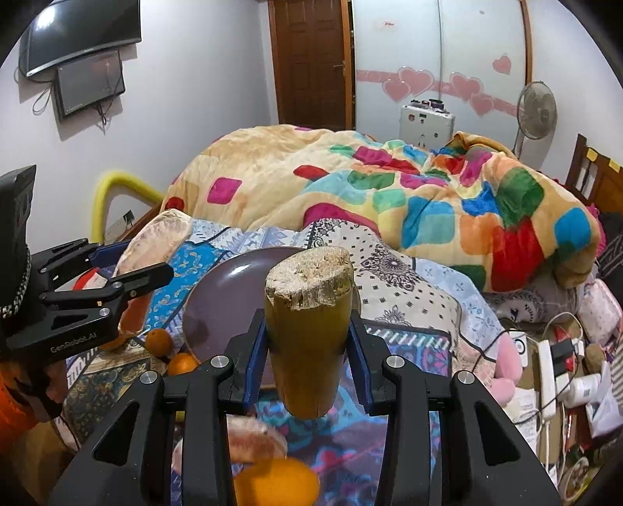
Estimate depth: the point at (459, 211). Report lengths in mm. A rough figure will do. Format: JSON -> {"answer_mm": 452}
Estimate depth: the point at (324, 343). Report lengths in mm. A rough figure will do. Format: JSON -> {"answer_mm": 94}
Estimate depth: the point at (129, 146). Report lengths in mm. A rough figure will do. Format: JSON -> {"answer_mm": 988}
Estimate depth: the point at (224, 399). Report lengths in mm. A rough figure will do. Format: JSON -> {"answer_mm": 62}
Estimate depth: the point at (312, 83). Report lengths in mm. A rough figure will do. Format: JSON -> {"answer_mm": 2058}
Estimate depth: the point at (369, 140). Report lengths in mm. A rough figure will do. Format: JSON -> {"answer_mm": 918}
